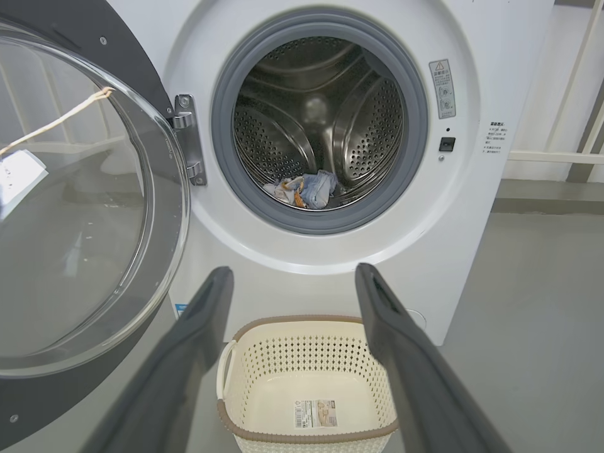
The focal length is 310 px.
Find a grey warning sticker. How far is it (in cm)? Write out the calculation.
Pixel: (443, 88)
Endpoints: (438, 60), (449, 117)
Size in pixels = √((449 − 438)² + (117 − 60)²) = 58 px
Physical size ≈ 7.9 cm
Distance from the camera = focal length × physical size / size in pixels = 310 × 7.9 / 58 = 42.2 cm
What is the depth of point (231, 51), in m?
0.413
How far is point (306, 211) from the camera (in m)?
0.579
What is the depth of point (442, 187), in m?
0.499
